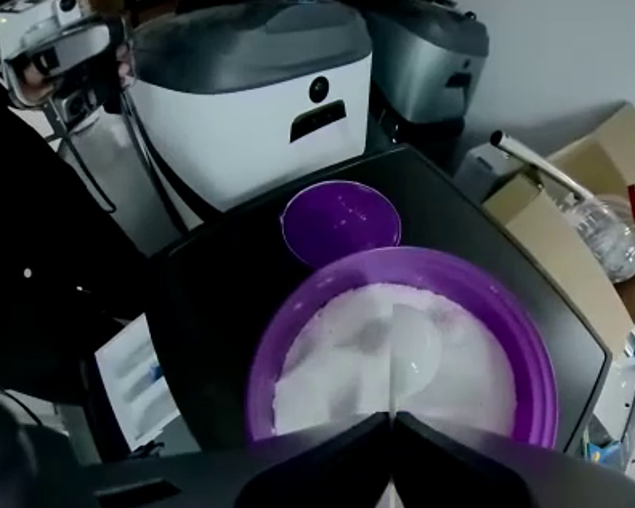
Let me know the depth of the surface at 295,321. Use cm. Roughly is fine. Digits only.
13

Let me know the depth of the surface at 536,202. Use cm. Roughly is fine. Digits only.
40

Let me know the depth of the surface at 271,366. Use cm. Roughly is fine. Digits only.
12

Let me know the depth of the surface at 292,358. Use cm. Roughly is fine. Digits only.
14

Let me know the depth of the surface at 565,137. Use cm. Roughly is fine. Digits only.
67

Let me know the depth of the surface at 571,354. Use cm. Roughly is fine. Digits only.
21

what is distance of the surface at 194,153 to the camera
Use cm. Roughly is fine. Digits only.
46

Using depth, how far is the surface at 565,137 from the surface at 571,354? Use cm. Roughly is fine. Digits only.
107

